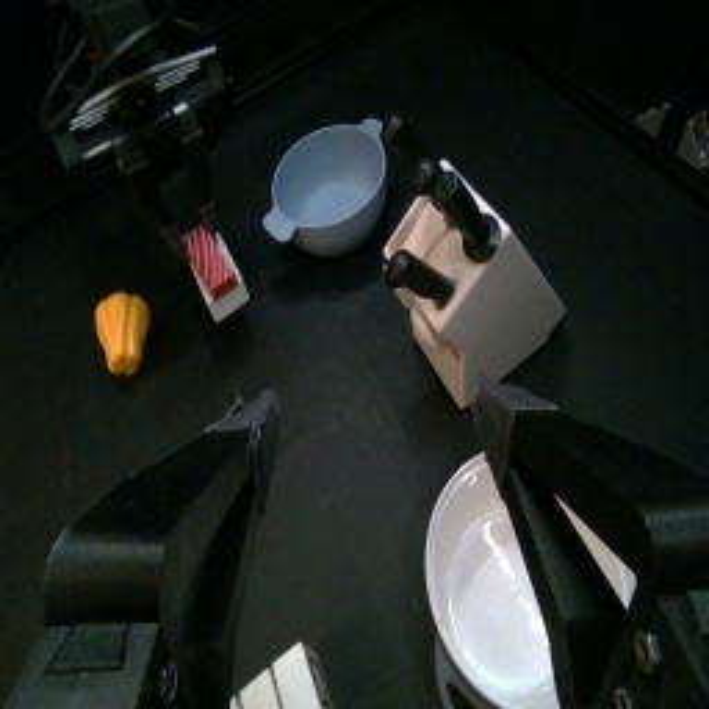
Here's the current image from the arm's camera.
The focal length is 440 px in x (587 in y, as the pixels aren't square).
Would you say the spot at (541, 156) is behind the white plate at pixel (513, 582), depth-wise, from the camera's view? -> Yes
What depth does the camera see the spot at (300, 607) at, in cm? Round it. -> ~31 cm
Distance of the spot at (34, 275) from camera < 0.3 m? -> No
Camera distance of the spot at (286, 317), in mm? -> ~443 mm
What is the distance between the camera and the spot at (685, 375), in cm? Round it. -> ~32 cm
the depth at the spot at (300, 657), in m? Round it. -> ~0.27 m
